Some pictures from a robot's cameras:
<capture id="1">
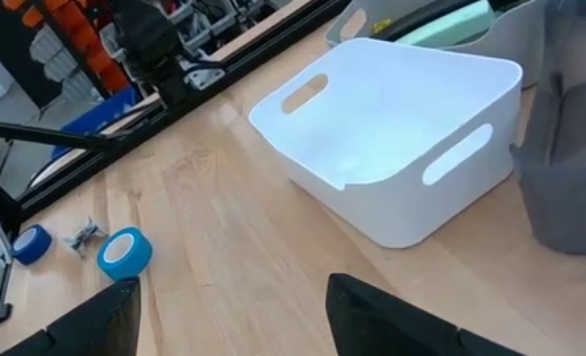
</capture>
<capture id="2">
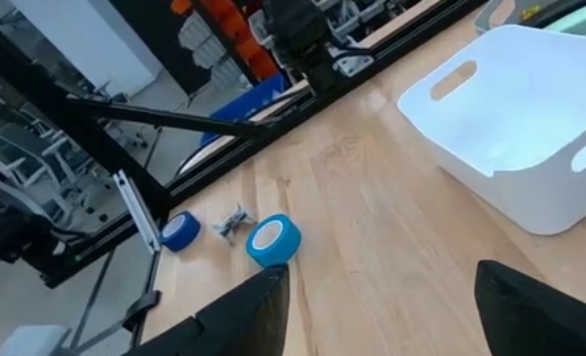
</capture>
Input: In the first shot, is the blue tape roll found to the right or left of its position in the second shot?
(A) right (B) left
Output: B
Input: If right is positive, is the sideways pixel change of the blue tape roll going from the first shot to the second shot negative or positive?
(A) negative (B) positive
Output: B
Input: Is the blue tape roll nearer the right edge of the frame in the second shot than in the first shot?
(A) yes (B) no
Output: A
